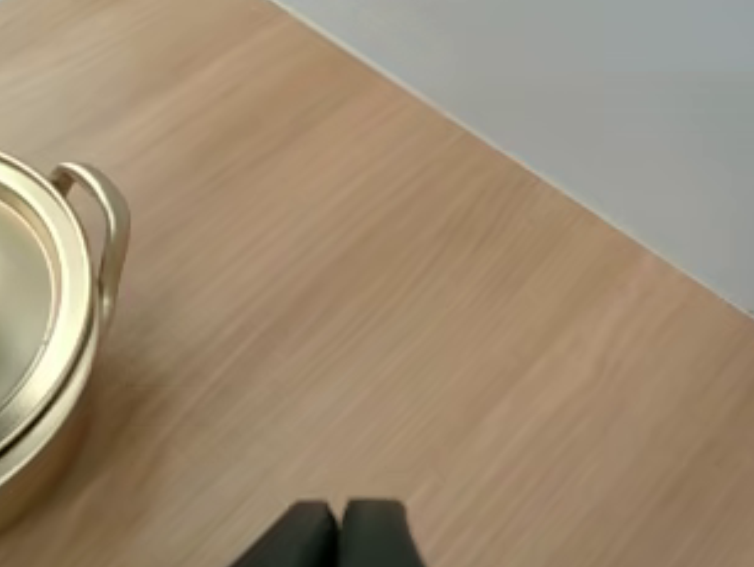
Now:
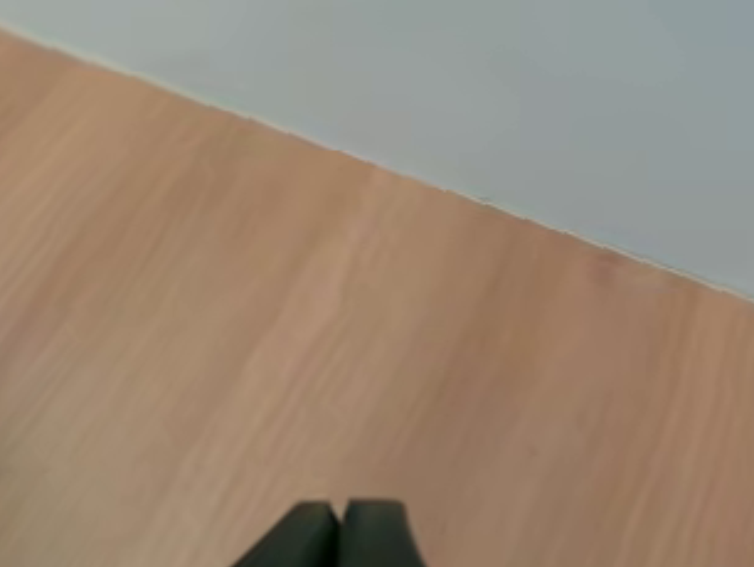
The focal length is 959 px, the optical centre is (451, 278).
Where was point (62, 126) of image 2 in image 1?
[358, 137]
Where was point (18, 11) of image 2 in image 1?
[344, 20]
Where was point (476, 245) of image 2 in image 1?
[734, 354]
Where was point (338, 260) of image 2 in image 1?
[595, 333]
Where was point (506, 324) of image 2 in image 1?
[751, 443]
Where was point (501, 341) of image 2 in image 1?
[742, 459]
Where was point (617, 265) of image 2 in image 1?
out of view
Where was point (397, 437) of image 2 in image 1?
[622, 528]
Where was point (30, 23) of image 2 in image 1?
[351, 33]
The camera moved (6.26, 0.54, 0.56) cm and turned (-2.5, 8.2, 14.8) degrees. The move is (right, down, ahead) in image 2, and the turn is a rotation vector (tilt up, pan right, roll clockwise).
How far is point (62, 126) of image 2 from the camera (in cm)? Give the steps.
In image 1: (358, 137)
Lens distortion: small
Without the rotation = (358, 137) rotated by (2.5, -8.2, -14.8) degrees = (177, 137)
Shift in x = 177 - 62 = 115 px
Pixels from centre = 177 - 451 = -274 px
Depth = (focal length × move right - pixels from centre × move ahead) / shift = (959 × 6.26 - (-274) × 0.56) / 115 = (6003.34 - (-153.44)) / 115 = 6156.78 / 115 = 53.5 cm
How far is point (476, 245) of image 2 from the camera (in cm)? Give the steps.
In image 1: (734, 354)
Lens distortion: small
Without the rotation = (734, 354) rotated by (2.5, -8.2, -14.8) degrees = (595, 256)
Shift in x = 595 - 476 = 119 px
Pixels from centre = 595 - 451 = 144 px
Depth = (focal length × move right - pixels from centre × move ahead) / shift = (959 × 6.26 - 144 × 0.56) / 119 = (6003.34 - 80.64) / 119 = 5922.7 / 119 = 49.8 cm
